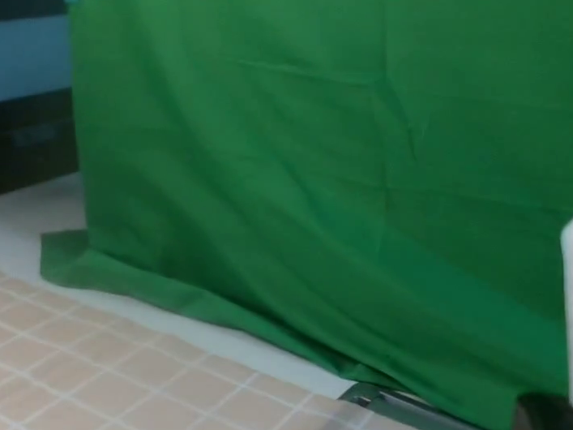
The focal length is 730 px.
- real distance the spot at (176, 163) to the spot at (421, 307): 23.4 cm.
- the spot at (262, 255) z distance from camera: 57.0 cm.
- the spot at (228, 210) distance from viewpoint: 58.1 cm.
